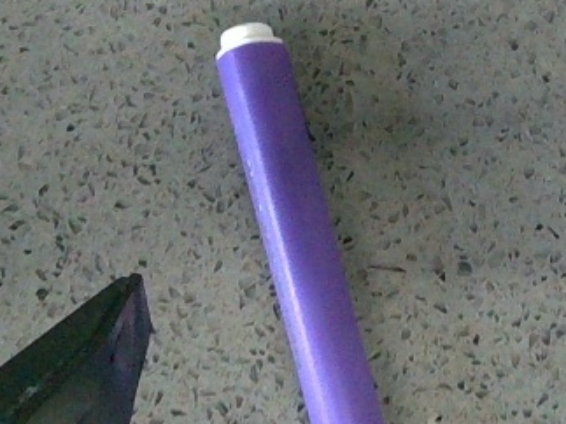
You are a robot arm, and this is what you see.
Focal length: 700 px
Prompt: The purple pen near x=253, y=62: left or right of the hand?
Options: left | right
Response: left

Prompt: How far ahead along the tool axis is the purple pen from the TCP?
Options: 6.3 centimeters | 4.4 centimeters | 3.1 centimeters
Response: 6.3 centimeters

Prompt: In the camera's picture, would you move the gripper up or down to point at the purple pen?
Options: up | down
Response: up

